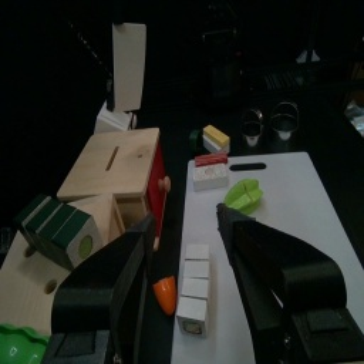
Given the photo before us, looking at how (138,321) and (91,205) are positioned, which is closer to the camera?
(138,321)

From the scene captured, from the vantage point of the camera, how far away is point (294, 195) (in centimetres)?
39.7

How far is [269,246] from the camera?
8.9 centimetres

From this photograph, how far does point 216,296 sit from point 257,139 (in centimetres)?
30.0

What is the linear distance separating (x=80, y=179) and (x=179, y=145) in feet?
0.861

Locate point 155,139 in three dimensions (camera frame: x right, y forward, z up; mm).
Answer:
(-39, 387, 57)

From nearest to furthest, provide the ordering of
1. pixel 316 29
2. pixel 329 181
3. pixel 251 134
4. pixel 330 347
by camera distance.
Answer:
pixel 330 347 < pixel 329 181 < pixel 251 134 < pixel 316 29

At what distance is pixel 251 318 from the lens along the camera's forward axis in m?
0.104

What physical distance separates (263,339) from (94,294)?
76 millimetres

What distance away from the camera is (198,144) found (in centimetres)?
52.5

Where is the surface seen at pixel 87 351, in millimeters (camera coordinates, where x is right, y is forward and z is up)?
(-28, 67, -39)

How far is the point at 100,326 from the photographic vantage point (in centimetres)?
7.0

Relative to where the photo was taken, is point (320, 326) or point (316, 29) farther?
point (316, 29)

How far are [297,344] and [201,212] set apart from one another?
33.5cm

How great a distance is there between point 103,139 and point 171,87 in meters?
0.414

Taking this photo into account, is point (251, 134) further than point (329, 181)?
Yes

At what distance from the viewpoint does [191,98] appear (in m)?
0.696

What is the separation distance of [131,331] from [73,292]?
4.0 centimetres

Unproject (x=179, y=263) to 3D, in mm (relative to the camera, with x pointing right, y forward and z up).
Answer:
(3, 345, -93)

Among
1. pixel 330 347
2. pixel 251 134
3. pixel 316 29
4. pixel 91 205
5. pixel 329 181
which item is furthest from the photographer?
pixel 316 29

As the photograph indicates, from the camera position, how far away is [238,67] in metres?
0.603

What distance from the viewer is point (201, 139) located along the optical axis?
1.736 feet

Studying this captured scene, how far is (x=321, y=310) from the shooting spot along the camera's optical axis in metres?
0.071
